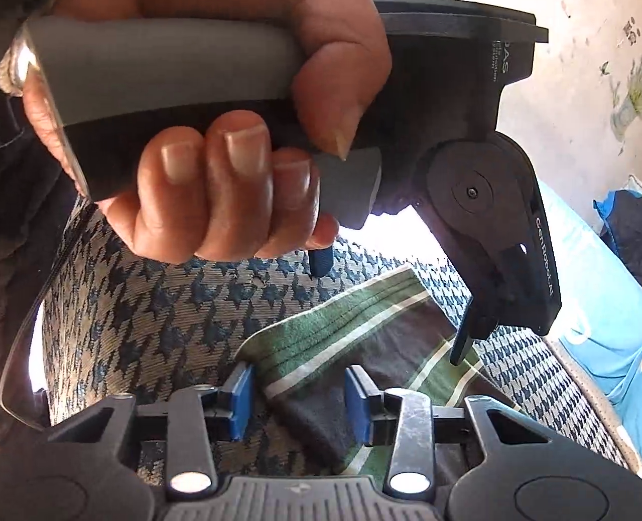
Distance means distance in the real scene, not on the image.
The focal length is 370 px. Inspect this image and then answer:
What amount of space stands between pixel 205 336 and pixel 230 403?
6.2 centimetres

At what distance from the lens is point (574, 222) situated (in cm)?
49.2

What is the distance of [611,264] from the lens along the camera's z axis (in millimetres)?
444

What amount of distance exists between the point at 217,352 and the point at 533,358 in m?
0.368

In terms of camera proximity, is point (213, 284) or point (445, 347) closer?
point (213, 284)

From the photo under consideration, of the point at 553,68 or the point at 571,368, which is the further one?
the point at 553,68

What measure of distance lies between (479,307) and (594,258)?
465mm

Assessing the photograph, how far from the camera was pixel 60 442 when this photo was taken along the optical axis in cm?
5.8

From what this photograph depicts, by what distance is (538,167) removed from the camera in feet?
3.861

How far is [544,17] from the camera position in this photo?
0.810 metres

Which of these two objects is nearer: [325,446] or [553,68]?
[325,446]

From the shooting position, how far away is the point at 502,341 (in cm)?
34.9

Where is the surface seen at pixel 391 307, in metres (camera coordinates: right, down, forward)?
(0.047, 0.031, 0.248)

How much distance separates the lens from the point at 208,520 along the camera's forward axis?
4.4cm

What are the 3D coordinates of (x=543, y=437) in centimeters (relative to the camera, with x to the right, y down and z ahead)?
(4.9, 3.7, 6.3)

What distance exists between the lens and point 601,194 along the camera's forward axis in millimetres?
1334

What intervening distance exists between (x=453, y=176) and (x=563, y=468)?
9.9 cm

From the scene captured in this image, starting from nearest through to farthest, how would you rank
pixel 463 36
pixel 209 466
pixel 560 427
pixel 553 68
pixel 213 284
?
pixel 209 466
pixel 463 36
pixel 213 284
pixel 560 427
pixel 553 68

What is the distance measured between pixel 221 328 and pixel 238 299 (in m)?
0.021

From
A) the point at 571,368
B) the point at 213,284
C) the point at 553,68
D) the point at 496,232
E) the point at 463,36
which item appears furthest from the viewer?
the point at 553,68

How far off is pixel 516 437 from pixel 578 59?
55.32 inches

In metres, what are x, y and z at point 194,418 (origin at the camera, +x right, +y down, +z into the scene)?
(-0.028, 0.035, 0.074)

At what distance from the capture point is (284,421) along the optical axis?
13.9 cm
